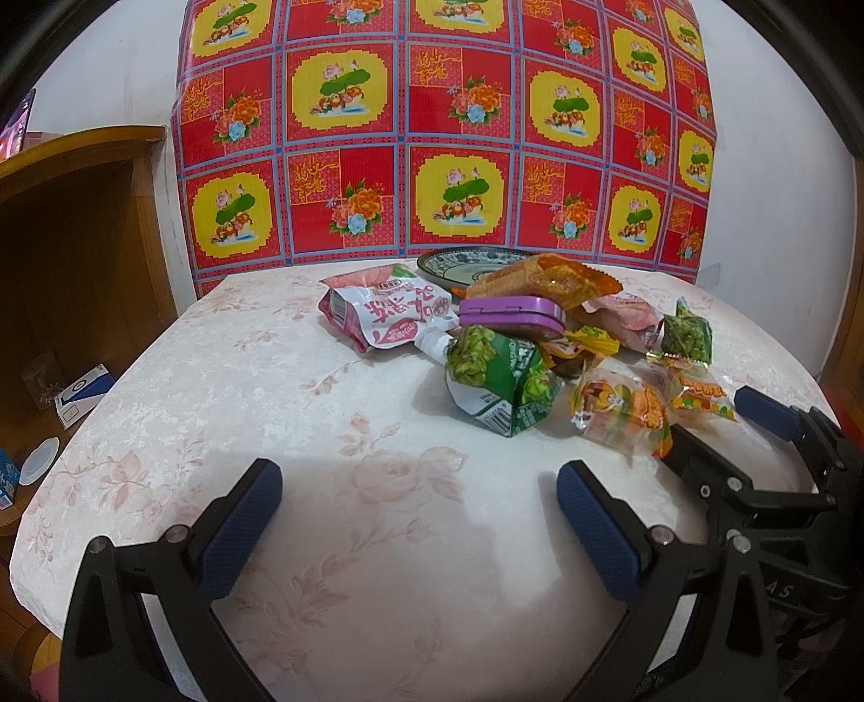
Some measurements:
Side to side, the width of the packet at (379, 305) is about 7.6 centimetres.
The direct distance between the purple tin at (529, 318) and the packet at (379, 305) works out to 8.1 centimetres.
